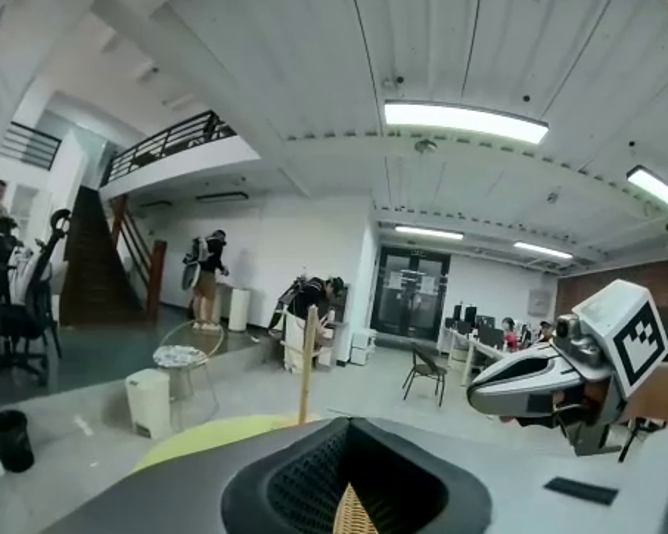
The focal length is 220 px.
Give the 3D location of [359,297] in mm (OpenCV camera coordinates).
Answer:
(400, 478, 3511)

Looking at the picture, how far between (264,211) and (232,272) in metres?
1.18

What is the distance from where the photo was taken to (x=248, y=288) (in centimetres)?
359.8

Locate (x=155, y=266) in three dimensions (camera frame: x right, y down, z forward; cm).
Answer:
(-262.0, -10.8, 283.9)

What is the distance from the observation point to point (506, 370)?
17.9cm

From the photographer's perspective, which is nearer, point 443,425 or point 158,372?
point 158,372

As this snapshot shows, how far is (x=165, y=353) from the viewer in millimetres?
1331

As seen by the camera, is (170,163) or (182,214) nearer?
(170,163)

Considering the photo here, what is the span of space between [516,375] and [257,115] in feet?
8.86

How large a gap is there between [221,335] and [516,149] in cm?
389.1

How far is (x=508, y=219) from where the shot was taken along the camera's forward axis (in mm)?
3145

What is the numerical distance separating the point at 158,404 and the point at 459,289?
5318 mm

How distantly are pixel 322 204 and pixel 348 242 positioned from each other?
768 millimetres

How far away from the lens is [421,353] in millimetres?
2210

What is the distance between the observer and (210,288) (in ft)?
10.37

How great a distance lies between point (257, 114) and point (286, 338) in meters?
2.53

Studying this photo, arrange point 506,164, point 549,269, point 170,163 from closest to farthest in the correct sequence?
point 506,164 → point 170,163 → point 549,269

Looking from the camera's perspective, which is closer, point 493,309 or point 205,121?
point 205,121

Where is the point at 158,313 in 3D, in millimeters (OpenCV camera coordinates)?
(-2990, 670, 3194)

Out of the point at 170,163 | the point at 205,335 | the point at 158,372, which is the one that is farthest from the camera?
the point at 170,163

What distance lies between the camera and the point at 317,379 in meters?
2.46

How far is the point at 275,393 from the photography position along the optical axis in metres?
1.98

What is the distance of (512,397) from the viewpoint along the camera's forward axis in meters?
0.14
